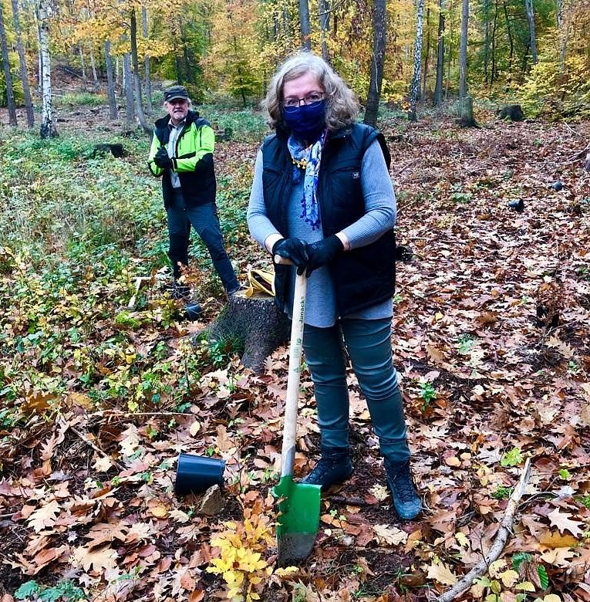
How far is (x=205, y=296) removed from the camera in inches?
234

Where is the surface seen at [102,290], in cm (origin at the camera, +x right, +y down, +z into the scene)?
(-240, -13, 622)

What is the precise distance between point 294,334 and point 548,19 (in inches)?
1528

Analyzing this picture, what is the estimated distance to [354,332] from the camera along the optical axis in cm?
255

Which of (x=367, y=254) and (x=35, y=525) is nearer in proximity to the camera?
(x=367, y=254)

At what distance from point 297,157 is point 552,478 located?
2.32 m

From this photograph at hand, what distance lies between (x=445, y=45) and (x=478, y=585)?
4016cm

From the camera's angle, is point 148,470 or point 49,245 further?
point 49,245

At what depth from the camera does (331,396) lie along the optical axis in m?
2.82

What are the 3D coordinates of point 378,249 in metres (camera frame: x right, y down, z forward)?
(0.41, -0.25, 2.44)

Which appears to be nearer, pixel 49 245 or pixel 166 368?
pixel 166 368

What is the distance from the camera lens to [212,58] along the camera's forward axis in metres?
34.7

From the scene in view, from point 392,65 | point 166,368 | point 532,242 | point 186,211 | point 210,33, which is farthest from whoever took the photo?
point 210,33

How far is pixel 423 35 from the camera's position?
31.8 meters

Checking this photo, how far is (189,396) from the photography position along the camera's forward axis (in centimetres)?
404

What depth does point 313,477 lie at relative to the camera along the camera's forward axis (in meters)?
2.95

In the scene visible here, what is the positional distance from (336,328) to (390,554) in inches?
46.5

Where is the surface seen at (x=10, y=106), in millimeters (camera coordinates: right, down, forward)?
(-13614, -9316, 23953)

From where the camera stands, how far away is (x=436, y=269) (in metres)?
6.48

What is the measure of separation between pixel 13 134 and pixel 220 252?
64.8ft

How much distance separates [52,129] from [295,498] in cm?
2099

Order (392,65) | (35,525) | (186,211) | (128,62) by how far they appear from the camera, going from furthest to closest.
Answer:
(128,62), (392,65), (186,211), (35,525)

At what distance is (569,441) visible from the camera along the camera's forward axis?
3148 mm
